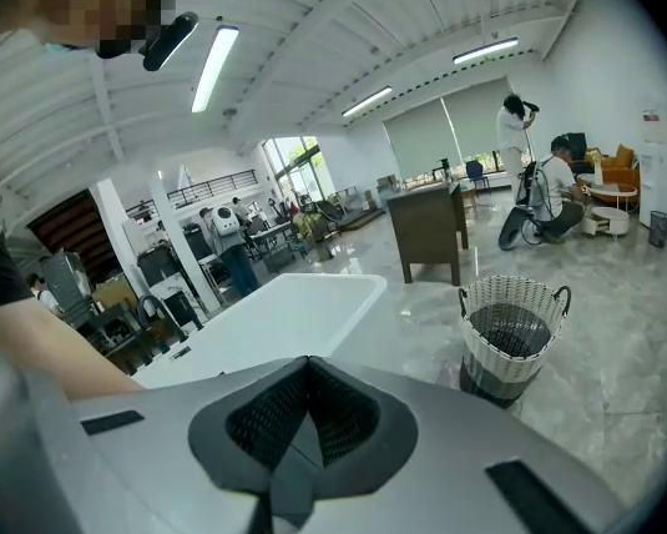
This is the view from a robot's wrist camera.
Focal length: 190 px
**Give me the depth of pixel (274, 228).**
Pixel (274, 228) sits about 328 cm away.

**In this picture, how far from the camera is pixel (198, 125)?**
About 216 cm from the camera.

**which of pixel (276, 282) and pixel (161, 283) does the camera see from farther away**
Pixel (161, 283).

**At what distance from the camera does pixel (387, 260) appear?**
Roughly 230 cm.

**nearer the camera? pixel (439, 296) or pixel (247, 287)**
Going with pixel (439, 296).

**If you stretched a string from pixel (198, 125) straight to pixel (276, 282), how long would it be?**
They're about 318 cm apart.

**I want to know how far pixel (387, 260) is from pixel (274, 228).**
Just about 207 cm.

